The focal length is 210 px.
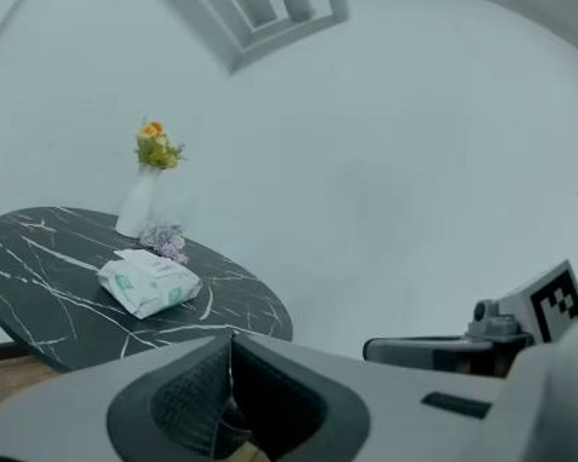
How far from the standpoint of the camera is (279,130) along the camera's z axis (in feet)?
2.93

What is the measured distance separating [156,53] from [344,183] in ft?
2.90

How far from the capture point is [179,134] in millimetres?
851

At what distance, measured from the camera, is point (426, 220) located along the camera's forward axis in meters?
0.72

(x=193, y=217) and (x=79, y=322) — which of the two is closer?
(x=79, y=322)

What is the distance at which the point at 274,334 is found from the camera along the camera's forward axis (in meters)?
0.43

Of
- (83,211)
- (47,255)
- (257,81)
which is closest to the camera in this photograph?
(47,255)

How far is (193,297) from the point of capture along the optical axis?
0.40m

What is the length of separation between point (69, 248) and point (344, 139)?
0.93 meters

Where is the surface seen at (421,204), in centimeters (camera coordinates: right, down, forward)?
(46.1, -9.0, 72.7)

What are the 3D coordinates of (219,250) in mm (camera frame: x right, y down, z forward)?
(-304, 85, 906)

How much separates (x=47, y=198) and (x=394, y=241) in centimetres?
118.0

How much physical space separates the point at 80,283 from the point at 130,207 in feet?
1.20

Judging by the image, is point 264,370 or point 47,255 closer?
point 264,370

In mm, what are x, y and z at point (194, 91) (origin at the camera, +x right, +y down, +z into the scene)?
(-404, -661, 836)

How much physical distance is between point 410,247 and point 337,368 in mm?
763

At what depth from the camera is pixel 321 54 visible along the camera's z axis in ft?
2.85

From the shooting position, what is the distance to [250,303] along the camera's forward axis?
0.53 m

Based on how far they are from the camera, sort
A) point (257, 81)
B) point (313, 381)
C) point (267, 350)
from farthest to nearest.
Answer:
point (257, 81)
point (267, 350)
point (313, 381)

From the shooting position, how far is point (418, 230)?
723mm

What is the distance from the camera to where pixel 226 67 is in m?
0.95

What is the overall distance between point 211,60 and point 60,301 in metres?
1.16

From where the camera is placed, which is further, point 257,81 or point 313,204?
point 257,81
